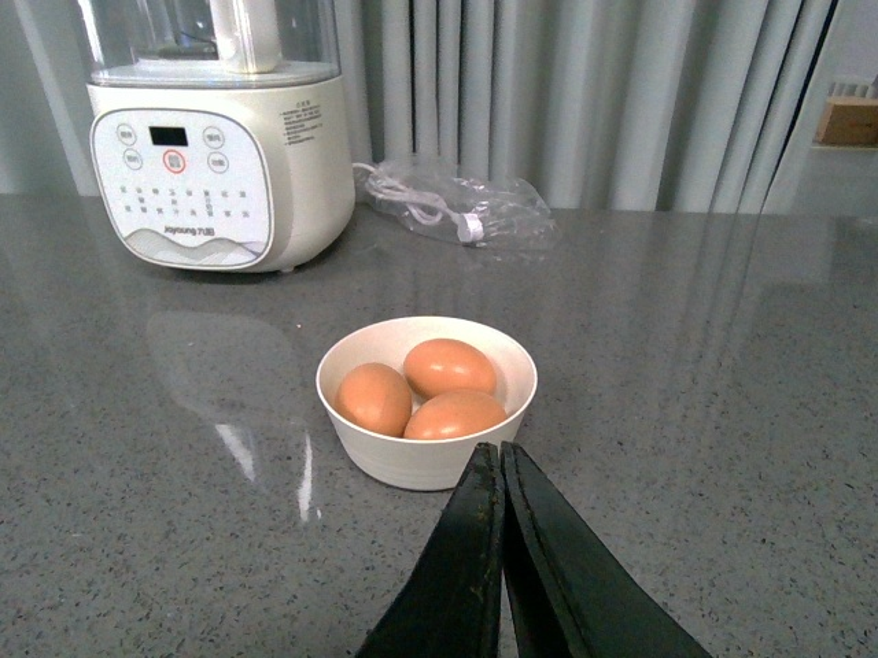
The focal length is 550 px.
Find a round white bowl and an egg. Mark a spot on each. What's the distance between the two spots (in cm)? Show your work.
Round white bowl: at (401, 462), depth ≈ 26.1 cm
Egg: at (453, 414), depth ≈ 26.9 cm
Difference across the image ≈ 3.3 cm
Depth difference = 26.9 − 26.1 = 0.8 cm
Distance = √(difference across the image² + depth difference²) = √(3.3² + 0.8²) = 3.4 cm
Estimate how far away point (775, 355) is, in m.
0.403
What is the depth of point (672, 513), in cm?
27.2
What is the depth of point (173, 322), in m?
0.437
